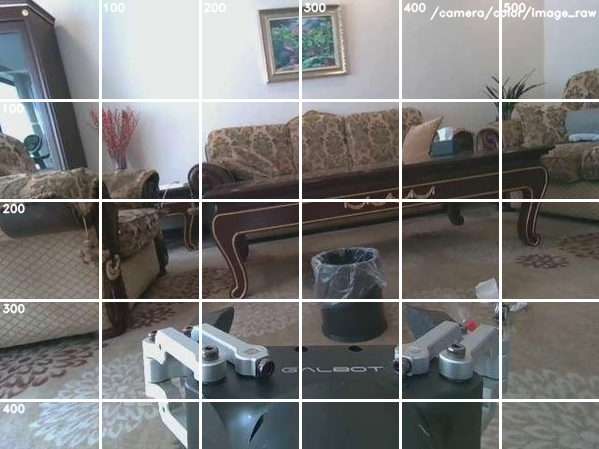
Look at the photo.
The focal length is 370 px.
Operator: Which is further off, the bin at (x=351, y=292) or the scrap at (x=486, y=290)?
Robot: It's the scrap.
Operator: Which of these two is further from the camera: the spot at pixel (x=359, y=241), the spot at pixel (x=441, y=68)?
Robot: The spot at pixel (x=441, y=68), it's more distant.
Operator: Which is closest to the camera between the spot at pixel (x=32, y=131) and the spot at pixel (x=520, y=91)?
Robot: I'd say the spot at pixel (x=32, y=131).
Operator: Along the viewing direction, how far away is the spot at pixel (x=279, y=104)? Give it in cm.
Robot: About 359 cm.
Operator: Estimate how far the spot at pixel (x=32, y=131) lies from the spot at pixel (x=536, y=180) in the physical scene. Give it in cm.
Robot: They're about 362 cm apart.
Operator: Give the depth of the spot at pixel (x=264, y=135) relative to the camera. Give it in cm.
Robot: Looks like 333 cm.
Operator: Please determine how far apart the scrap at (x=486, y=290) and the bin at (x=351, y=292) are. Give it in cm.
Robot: Approximately 57 cm.
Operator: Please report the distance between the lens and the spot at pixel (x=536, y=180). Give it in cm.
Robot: Depth: 184 cm.
